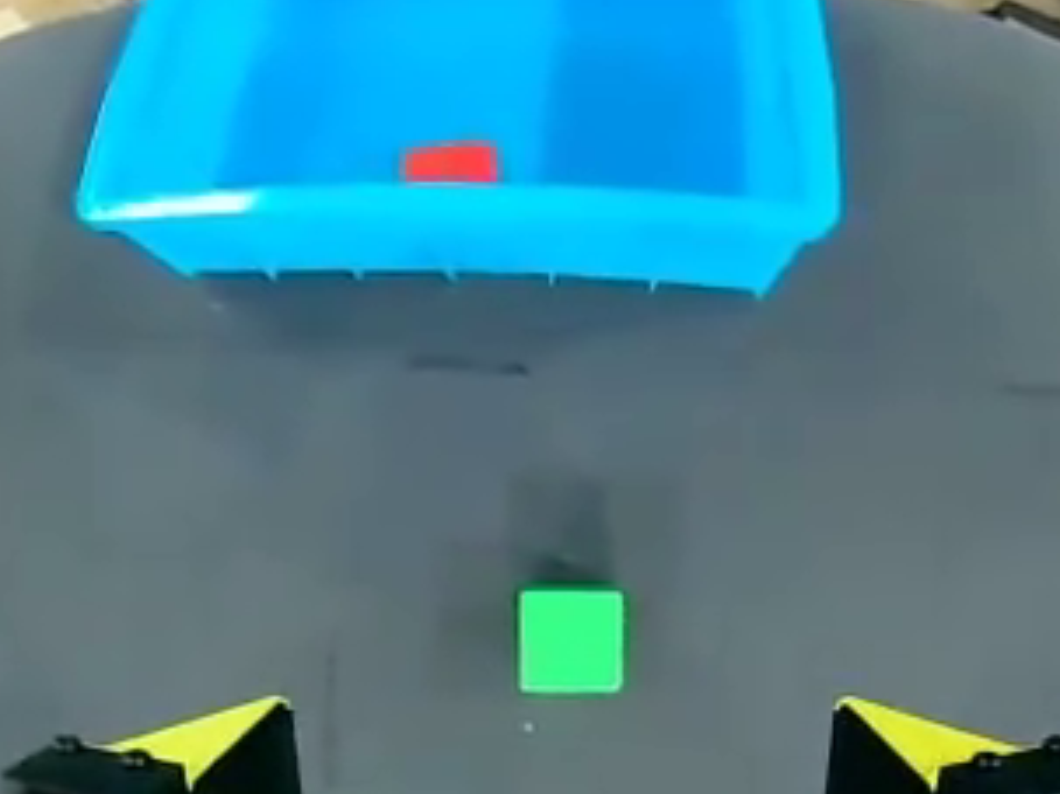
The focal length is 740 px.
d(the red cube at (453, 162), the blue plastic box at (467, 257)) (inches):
1.2
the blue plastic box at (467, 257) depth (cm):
22.7
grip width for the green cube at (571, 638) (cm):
2.9
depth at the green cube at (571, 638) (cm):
20.3
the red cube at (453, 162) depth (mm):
216
